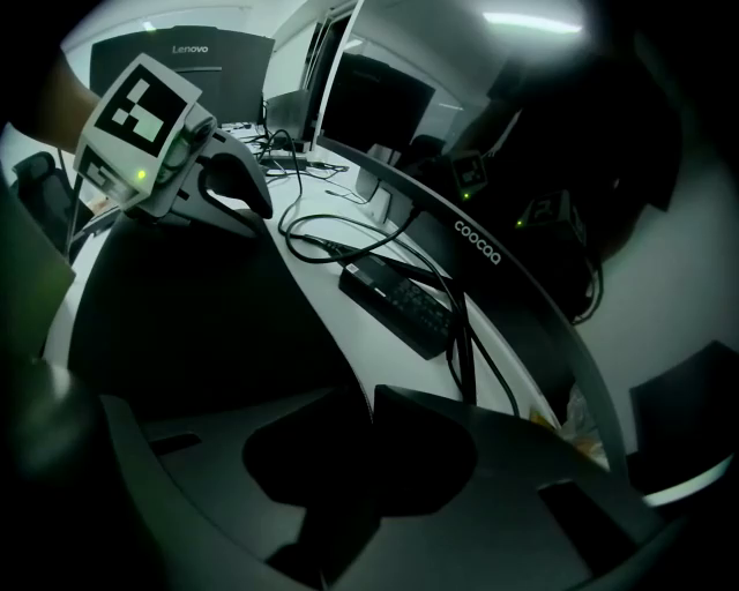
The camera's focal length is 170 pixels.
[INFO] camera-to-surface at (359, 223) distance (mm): 273
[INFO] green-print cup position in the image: Not in frame.
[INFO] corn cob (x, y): Not visible.
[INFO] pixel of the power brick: (398, 299)
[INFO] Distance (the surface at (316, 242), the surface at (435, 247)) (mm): 177
